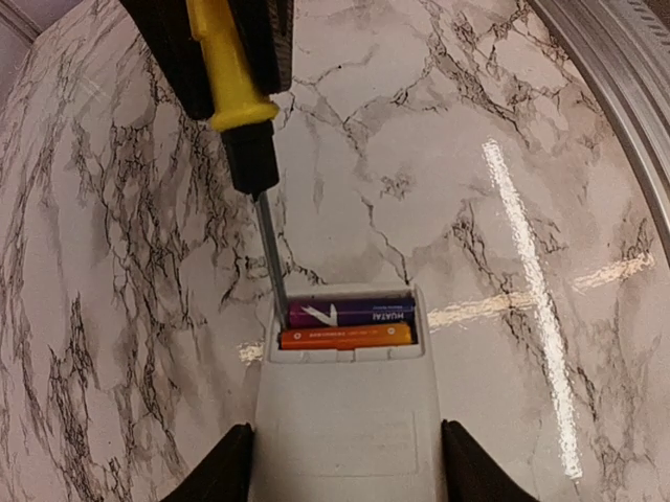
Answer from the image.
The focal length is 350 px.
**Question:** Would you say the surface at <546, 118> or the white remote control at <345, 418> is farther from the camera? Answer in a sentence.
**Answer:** Between the white remote control at <345, 418> and the surface at <546, 118>, the one that lies farther from the camera is the surface at <546, 118>.

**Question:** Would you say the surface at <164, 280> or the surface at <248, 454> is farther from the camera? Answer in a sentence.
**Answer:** Between the surface at <248, 454> and the surface at <164, 280>, the one that lies farther from the camera is the surface at <164, 280>.

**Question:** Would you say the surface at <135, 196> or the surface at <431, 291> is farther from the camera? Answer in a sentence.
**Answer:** Between the surface at <431, 291> and the surface at <135, 196>, the one that lies farther from the camera is the surface at <135, 196>.

